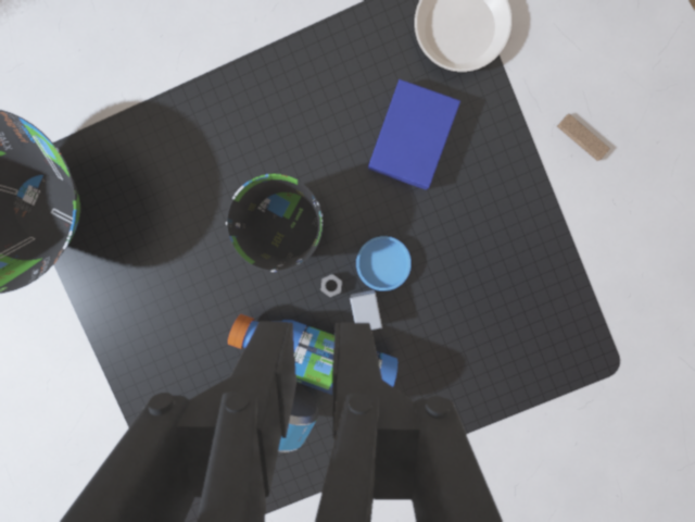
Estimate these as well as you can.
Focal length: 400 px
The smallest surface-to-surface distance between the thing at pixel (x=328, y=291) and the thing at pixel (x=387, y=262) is 2 cm.
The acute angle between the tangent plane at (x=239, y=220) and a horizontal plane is 82 degrees.
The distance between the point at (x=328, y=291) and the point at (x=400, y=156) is 15 cm.
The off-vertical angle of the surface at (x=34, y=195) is 90 degrees.
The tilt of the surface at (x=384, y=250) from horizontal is 0 degrees.
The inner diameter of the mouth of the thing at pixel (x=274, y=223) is 8 cm.
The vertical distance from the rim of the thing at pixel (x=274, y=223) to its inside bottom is 6 cm.
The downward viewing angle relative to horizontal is 87 degrees.
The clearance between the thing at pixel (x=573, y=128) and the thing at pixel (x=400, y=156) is 10 cm.
